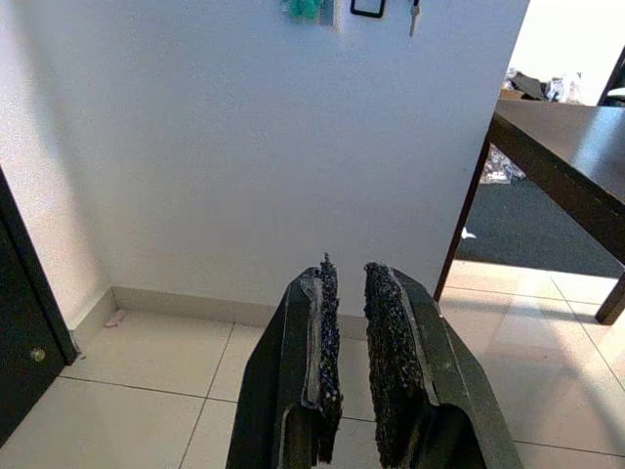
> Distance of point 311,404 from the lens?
Roughly 65 millimeters
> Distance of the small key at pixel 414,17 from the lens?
Roughly 688 millimeters
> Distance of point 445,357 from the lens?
Roughly 73 millimeters
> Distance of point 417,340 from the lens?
Roughly 76 millimeters
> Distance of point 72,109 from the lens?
Roughly 844 millimeters
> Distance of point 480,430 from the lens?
Roughly 63 millimeters
